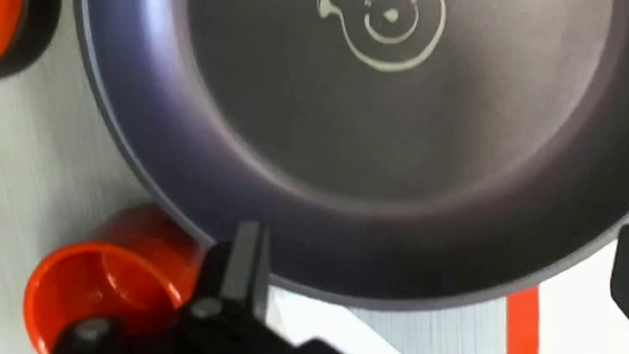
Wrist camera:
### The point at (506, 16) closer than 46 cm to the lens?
Yes.

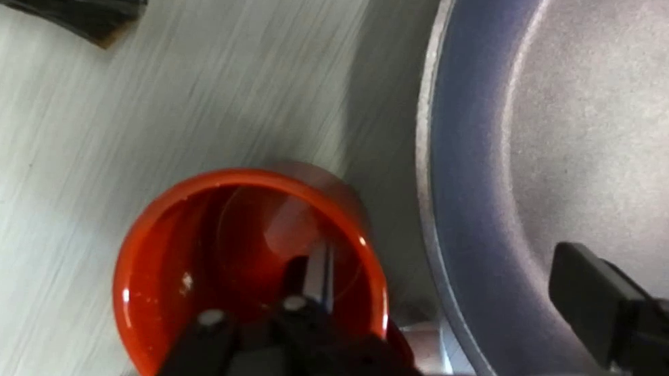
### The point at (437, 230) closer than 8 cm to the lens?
No.

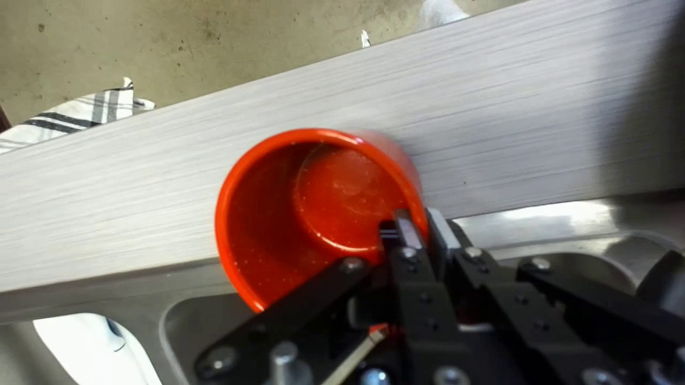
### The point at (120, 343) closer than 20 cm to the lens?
No.

